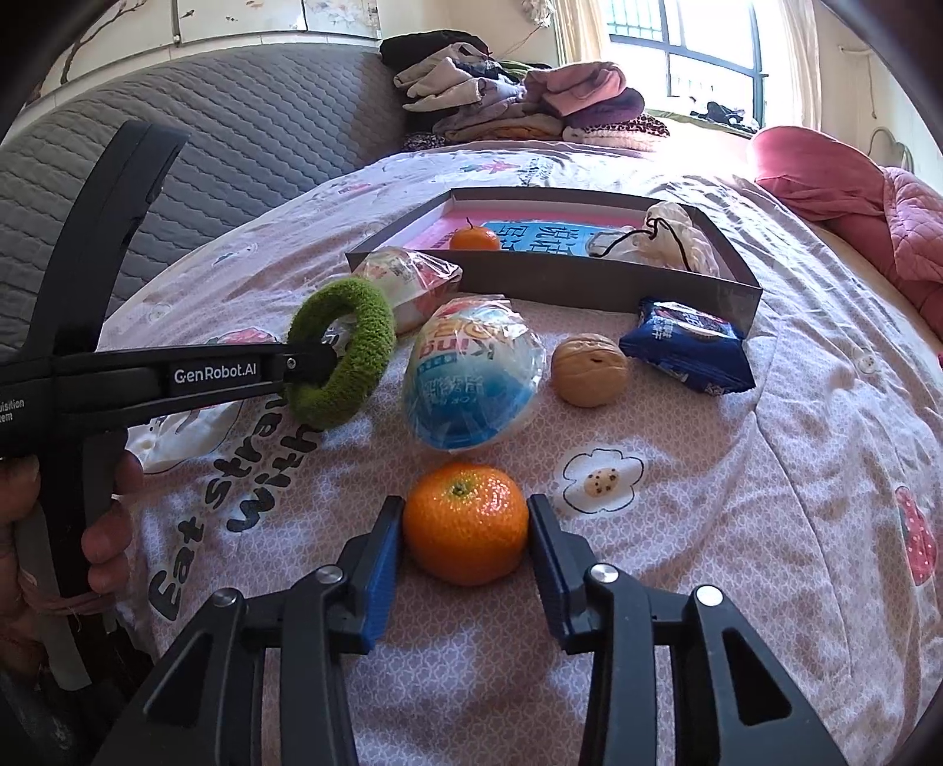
From the camera's view, is it untrue that the snack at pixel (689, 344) is not to the right of the orange at pixel (466, 517)?
yes
If you number the objects in this photo along a horizontal line so that the snack gets a larger number than the orange at pixel (466, 517), do you start counting from the left or right?
left
Working up from the photo's lower edge, would the orange at pixel (466, 517) be met sooner than the snack?
yes
If the photo is trimmed a little at a time from the bottom, which of the orange at pixel (466, 517) or the snack gets cut off first?
the orange
